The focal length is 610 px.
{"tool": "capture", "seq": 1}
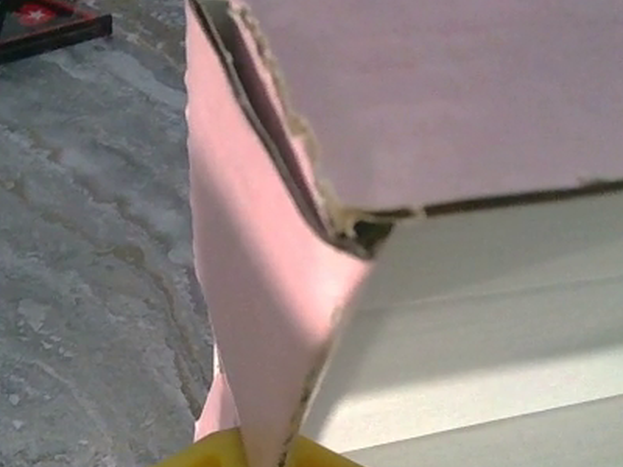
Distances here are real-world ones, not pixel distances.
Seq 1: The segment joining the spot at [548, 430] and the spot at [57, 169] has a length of 0.173 m.
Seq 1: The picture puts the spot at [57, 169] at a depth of 0.201 m.
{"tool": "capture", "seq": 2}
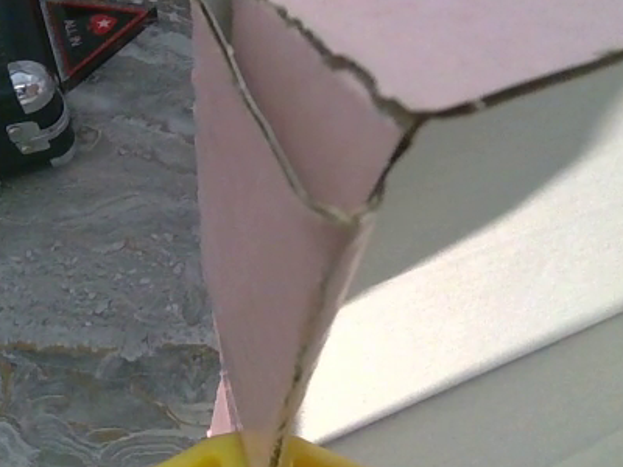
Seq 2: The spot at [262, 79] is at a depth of 0.061 m.
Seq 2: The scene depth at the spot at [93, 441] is 0.239 m.
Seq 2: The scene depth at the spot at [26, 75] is 0.239 m.
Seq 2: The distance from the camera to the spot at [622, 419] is 0.181 m.
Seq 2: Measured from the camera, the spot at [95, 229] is 0.281 m away.
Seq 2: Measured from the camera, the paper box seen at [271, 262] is 0.060 m away.
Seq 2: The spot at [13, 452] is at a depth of 0.234 m.
